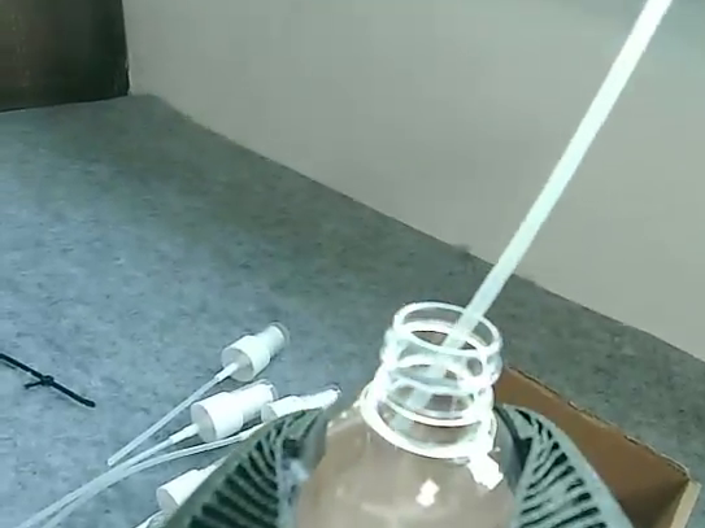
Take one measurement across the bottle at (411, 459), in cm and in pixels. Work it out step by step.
Real size ≈ 3.2 cm
Opposite edges: (321, 459), (505, 459)
Size in pixels = 505 - 321 = 184 px
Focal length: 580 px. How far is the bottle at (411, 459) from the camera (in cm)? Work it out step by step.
Distance from the camera = focal length · real size / size in pixels = 580 · 3.2 / 184 = 10.1 cm
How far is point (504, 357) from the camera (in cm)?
39.9
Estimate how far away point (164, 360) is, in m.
0.340
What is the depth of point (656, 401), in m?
0.388
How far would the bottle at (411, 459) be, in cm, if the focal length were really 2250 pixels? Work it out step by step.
Distance from the camera = focal length · real size / size in pixels = 2250 · 3.2 / 184 = 39.1 cm
